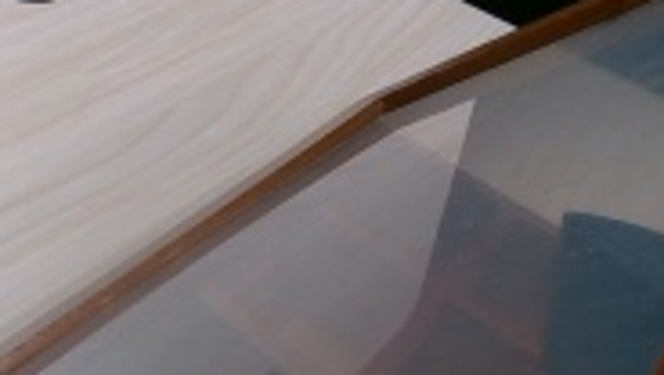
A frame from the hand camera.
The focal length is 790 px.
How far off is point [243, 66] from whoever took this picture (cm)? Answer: approximately 44.4 cm
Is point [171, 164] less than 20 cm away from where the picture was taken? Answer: no
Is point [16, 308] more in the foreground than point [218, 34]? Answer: yes
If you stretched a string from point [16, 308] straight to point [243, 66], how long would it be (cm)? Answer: approximately 21.6 cm
